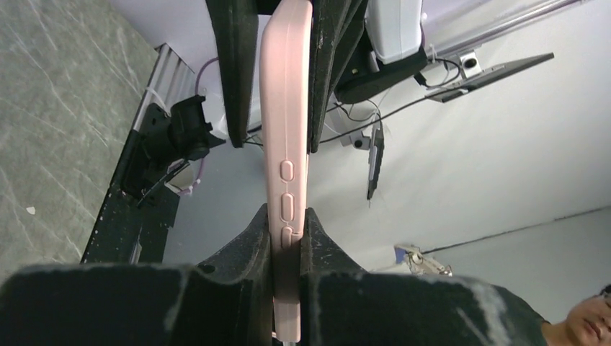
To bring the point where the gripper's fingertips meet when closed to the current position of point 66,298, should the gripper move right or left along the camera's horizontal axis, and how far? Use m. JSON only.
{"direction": "left", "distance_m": 0.019}

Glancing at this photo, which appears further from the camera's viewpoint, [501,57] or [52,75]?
[501,57]

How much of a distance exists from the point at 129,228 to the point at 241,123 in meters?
0.425

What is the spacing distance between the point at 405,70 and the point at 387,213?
5.033 feet

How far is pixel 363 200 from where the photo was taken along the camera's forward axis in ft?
5.565

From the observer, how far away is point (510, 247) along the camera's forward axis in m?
2.251

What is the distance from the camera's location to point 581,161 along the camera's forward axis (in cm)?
157.5

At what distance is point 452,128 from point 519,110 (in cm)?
26.0

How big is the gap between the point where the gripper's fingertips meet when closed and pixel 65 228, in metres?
0.372

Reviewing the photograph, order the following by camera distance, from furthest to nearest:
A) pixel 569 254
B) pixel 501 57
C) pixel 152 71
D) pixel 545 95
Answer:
pixel 569 254 → pixel 545 95 → pixel 501 57 → pixel 152 71

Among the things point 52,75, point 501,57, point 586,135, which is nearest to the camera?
point 52,75

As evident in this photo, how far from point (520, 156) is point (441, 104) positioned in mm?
662

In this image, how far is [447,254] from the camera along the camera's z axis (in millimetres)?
2428

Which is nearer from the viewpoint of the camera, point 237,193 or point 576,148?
point 237,193

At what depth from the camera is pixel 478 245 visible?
235.6 centimetres

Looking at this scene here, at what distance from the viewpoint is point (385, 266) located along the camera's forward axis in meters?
2.643

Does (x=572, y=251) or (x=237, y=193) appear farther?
(x=572, y=251)

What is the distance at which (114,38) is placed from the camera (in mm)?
559

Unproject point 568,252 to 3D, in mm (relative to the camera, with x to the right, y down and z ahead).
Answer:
(1791, 526, 2084)

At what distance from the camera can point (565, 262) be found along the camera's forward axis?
6.786ft

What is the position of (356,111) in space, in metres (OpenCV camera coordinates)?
(0.149, -0.183, 0.898)

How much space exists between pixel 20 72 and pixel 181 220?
30.4 centimetres

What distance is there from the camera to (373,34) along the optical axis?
37.7 centimetres

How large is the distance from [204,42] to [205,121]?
33.4cm

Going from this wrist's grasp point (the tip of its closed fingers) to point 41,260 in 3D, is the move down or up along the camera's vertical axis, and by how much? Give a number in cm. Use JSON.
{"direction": "down", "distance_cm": 7.9}

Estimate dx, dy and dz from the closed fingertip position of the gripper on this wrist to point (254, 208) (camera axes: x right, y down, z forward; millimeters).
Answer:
(-127, 72, 677)

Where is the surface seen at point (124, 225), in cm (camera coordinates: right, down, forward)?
(-26.4, 7.5, 45.2)
